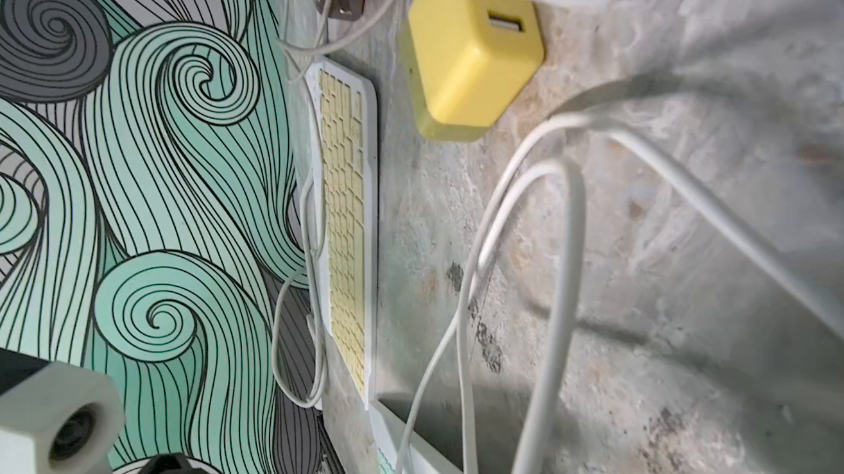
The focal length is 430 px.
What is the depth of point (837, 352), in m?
0.076
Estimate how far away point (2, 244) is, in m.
0.494
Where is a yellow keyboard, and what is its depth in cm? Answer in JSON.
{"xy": [341, 108], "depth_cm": 29.3}
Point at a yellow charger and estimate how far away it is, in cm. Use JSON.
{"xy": [469, 36], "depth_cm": 11.7}
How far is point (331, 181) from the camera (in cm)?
34.8
